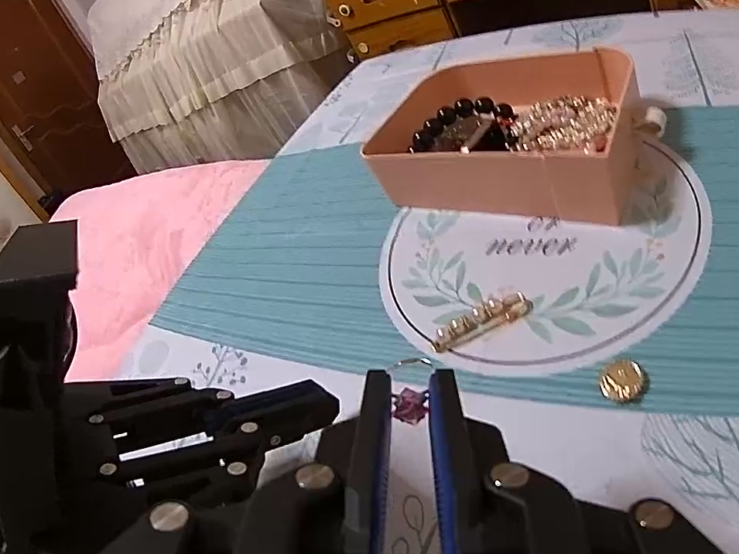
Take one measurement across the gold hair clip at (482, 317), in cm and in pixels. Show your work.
Actual size ≈ 5.2 cm
Edges: (435, 339), (527, 298)
Size in pixels = √((527 - 435)² + (339 - 298)²) = 101 px
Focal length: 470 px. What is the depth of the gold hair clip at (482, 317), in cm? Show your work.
Depth = focal length · actual size / size in pixels = 470 · 5.2 / 101 = 24.2 cm
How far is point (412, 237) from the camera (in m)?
0.32
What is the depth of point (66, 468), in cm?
12.1
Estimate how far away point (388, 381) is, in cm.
11.6
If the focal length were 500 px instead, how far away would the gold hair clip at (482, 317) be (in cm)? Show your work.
Depth = focal length · actual size / size in pixels = 500 · 5.2 / 101 = 25.7 cm
